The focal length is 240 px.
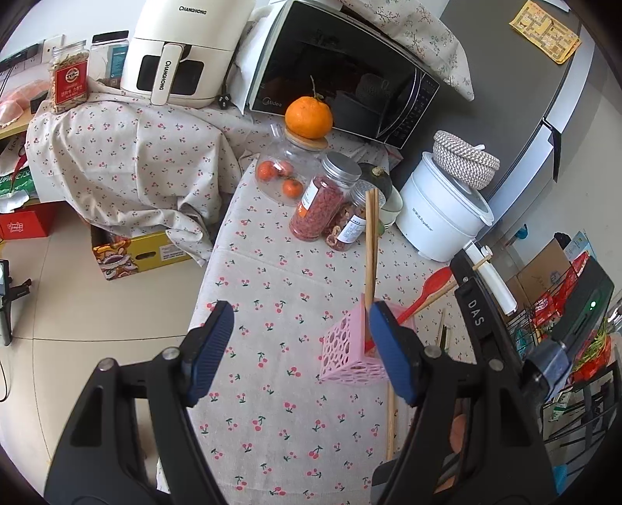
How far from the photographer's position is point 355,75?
0.399m

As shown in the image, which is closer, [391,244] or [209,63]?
[209,63]

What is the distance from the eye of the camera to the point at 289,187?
424 mm

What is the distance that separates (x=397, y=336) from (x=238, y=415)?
0.682 feet

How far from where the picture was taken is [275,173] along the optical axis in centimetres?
41.5

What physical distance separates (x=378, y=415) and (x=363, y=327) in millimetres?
154

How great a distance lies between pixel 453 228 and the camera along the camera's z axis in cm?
43.1

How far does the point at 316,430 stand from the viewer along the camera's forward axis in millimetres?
211

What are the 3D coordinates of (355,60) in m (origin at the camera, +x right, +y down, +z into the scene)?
(0.110, -0.370, 0.369)

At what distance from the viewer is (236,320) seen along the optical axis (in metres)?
0.271

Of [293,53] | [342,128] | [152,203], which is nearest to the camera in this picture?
[293,53]

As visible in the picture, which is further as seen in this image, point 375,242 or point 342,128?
point 342,128

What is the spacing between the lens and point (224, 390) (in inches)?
8.27

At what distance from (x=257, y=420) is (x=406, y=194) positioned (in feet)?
1.698

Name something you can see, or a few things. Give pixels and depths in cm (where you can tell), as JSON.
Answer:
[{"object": "red spoon", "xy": [430, 286], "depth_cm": 23.0}, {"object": "air fryer", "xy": [179, 51]}, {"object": "pink perforated holder", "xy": [348, 350], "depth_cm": 22.0}, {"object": "orange", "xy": [309, 117], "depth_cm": 34.1}]

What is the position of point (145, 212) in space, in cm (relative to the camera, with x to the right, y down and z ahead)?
(-35.0, -7.1, 45.5)

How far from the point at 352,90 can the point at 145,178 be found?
473 mm

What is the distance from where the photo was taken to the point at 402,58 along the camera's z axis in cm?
37.6
